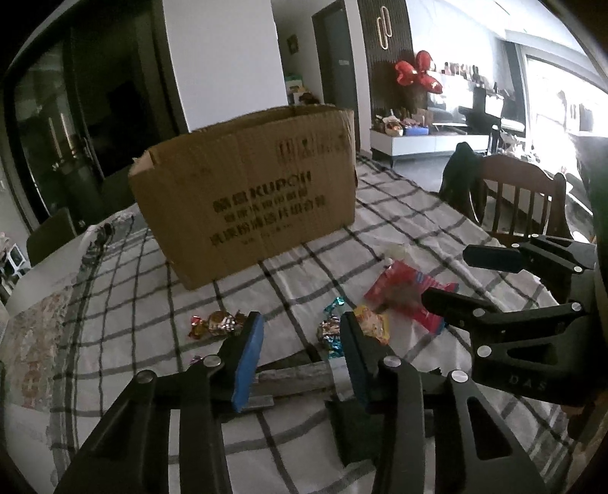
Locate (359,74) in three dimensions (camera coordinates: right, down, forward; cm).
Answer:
(62.5, -198.1, 188.0)

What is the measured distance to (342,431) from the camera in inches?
4.81

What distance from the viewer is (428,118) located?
194.6 cm

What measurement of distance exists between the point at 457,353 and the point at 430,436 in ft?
0.25

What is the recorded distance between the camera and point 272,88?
1079 mm

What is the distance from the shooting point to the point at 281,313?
21.7 centimetres

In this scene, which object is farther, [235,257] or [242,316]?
[235,257]

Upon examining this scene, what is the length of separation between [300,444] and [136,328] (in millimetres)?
220

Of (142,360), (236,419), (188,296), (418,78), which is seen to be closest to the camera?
(236,419)

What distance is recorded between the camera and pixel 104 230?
44.4 cm

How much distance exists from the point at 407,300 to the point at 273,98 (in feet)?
4.47

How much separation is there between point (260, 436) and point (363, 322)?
0.12 m

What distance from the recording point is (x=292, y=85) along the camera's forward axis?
315.5cm

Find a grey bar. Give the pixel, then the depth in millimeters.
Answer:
[292, 378], 146 millimeters

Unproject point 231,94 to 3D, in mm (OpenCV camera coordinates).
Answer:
(-390, -911, 1023)

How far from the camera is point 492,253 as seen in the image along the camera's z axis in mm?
133

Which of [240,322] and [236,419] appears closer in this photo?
[236,419]

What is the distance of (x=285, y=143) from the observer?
199mm
